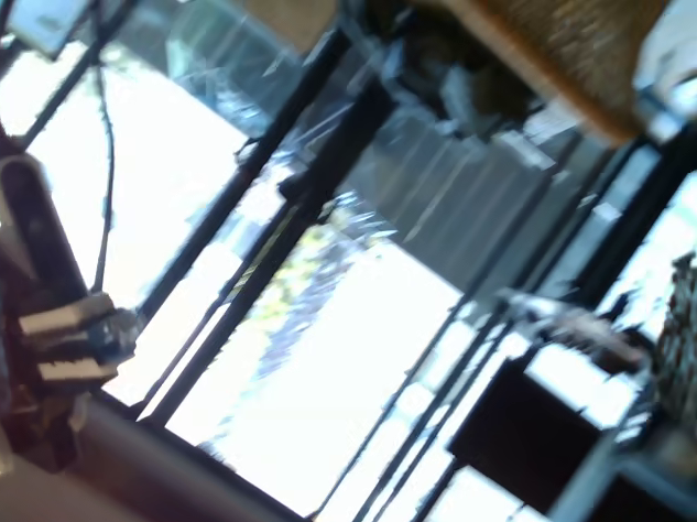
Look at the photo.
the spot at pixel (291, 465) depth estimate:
8.1 feet
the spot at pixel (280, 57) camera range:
8.4 feet
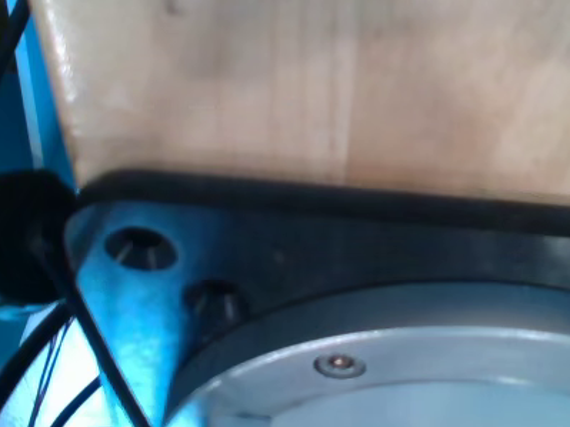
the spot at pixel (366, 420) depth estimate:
0.5 feet
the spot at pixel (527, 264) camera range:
0.4 feet
